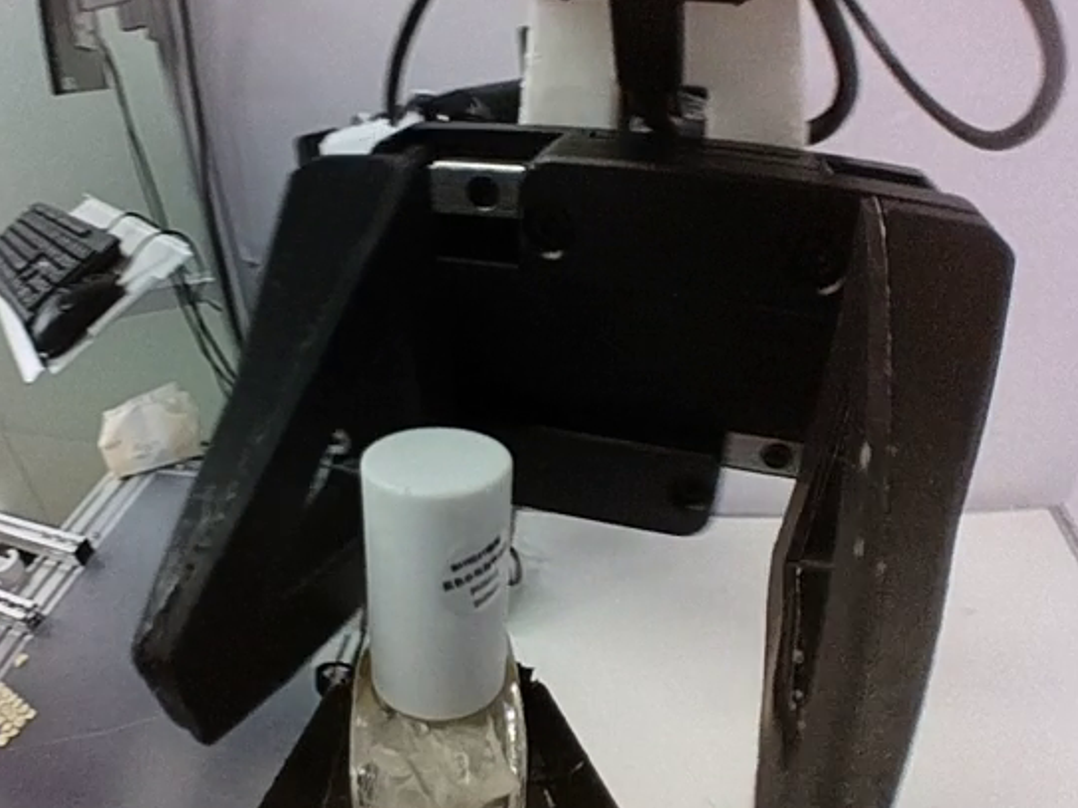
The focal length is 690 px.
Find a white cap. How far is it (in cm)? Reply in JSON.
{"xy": [435, 481], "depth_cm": 6.7}
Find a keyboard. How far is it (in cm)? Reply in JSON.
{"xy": [50, 251], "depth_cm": 71.4}
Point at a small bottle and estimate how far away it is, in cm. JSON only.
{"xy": [439, 717], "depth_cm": 7.2}
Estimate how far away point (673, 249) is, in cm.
9.9
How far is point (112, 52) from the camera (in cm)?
70.1
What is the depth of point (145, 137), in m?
0.742
